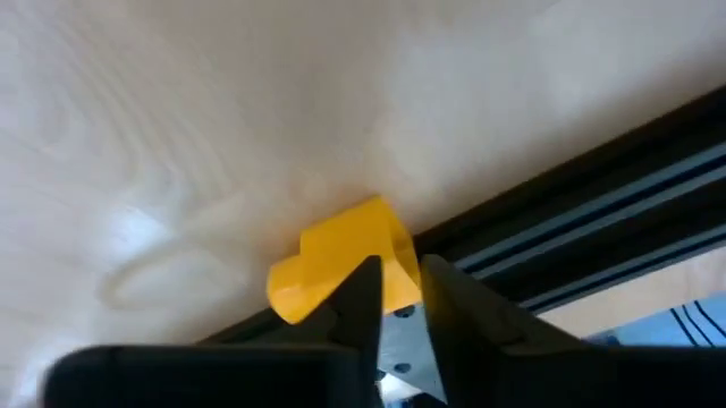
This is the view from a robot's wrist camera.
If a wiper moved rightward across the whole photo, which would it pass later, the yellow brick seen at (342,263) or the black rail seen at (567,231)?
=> the black rail
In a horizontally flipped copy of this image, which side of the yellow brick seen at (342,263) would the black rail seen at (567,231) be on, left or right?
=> left
